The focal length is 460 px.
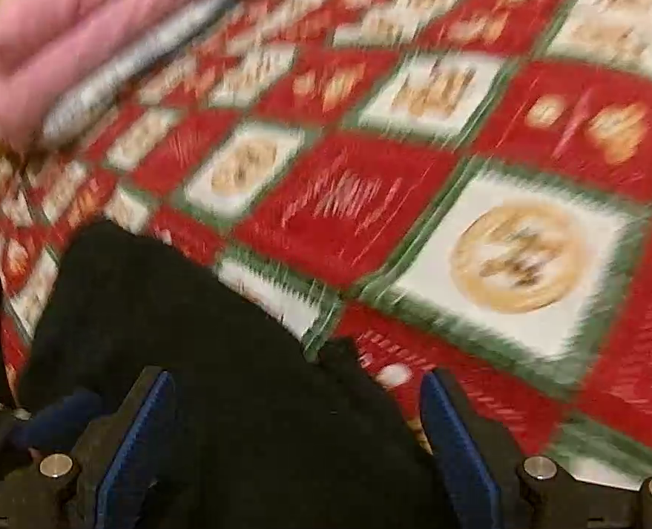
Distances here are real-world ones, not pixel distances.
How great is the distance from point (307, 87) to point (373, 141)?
0.111m

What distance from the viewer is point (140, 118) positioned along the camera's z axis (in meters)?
0.480

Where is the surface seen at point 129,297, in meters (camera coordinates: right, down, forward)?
(-0.111, 0.019, 0.241)

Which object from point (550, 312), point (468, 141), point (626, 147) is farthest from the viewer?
point (468, 141)

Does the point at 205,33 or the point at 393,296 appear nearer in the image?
the point at 393,296

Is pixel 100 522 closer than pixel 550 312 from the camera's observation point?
Yes

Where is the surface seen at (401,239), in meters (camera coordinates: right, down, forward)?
(0.034, -0.011, 0.200)

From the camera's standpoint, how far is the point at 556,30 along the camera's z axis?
25.0cm

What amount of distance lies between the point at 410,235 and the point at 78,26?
1.947 ft

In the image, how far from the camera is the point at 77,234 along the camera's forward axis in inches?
11.56

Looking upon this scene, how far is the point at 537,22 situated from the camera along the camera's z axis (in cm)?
26.3

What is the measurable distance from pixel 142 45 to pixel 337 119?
454 mm

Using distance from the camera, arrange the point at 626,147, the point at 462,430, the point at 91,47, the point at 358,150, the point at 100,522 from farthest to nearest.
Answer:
the point at 91,47, the point at 358,150, the point at 626,147, the point at 462,430, the point at 100,522

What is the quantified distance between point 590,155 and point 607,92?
54mm

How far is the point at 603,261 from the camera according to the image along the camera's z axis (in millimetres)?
153

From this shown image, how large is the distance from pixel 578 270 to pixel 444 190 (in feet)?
0.247

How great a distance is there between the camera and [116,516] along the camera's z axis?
64 millimetres

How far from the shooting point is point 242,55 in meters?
0.437

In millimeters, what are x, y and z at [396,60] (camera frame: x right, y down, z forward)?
(53, -147, 303)

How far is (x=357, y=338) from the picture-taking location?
0.594 ft

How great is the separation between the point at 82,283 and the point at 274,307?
0.148 metres

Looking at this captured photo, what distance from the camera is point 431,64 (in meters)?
0.280

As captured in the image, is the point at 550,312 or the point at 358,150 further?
the point at 358,150
